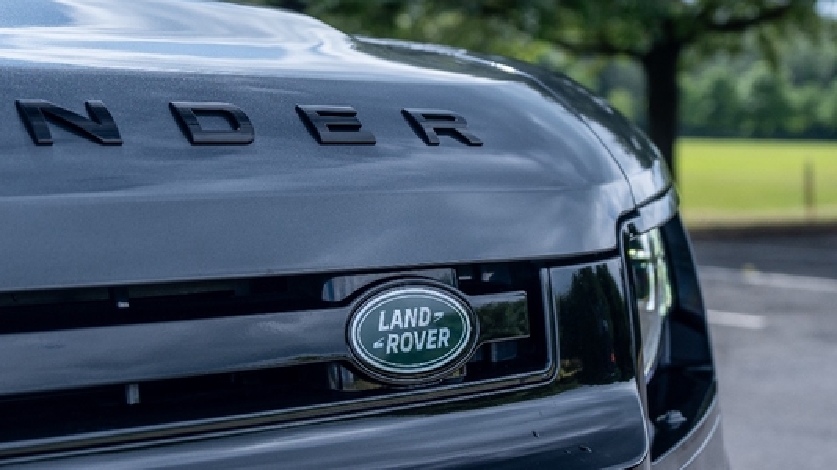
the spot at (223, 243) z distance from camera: 1.19 metres
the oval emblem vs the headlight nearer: the oval emblem
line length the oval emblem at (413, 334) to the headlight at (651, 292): 0.32 metres
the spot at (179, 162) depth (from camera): 1.20 metres
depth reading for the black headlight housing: 1.59 metres
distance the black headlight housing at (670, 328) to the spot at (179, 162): 0.55 metres
